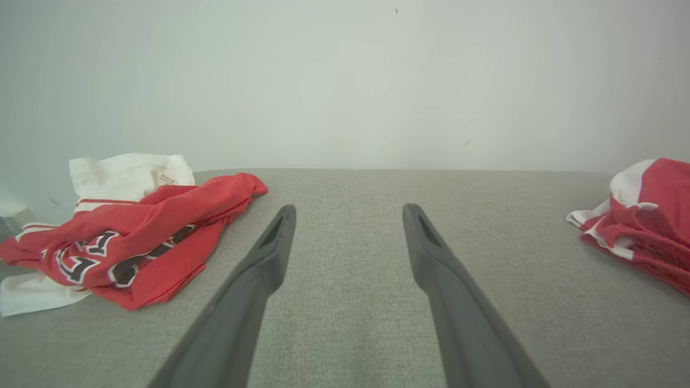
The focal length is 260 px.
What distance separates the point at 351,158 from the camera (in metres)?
0.61

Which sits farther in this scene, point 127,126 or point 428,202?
point 127,126

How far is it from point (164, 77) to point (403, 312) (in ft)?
2.05

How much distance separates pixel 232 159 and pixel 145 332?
471 mm

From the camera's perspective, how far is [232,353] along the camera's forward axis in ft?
0.20

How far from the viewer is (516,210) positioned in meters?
0.32

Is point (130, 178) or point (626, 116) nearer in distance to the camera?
point (130, 178)

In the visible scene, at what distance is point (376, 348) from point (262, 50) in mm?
541

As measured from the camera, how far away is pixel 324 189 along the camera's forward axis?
0.37 m

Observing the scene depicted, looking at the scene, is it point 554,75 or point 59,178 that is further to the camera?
point 59,178

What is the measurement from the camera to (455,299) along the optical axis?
0.232 feet

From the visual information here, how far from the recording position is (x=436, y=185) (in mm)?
379

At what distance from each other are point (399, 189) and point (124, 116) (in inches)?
24.33

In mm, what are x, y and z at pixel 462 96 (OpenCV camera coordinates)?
(246, -226, 539)

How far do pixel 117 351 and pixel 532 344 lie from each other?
0.994ft

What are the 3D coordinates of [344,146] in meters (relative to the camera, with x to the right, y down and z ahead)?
(0.001, -0.132, 0.592)

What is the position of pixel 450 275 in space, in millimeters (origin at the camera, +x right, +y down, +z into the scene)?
(31, 21, 77)

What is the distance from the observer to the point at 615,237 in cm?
23.1

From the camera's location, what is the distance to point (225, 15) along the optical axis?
1.545 feet

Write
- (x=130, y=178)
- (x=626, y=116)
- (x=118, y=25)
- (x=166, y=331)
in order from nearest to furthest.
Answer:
(x=166, y=331) → (x=130, y=178) → (x=118, y=25) → (x=626, y=116)

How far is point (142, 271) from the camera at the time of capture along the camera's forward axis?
8.26 inches

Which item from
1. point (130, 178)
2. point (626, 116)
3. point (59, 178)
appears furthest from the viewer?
point (59, 178)

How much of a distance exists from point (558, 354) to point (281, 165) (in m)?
0.56
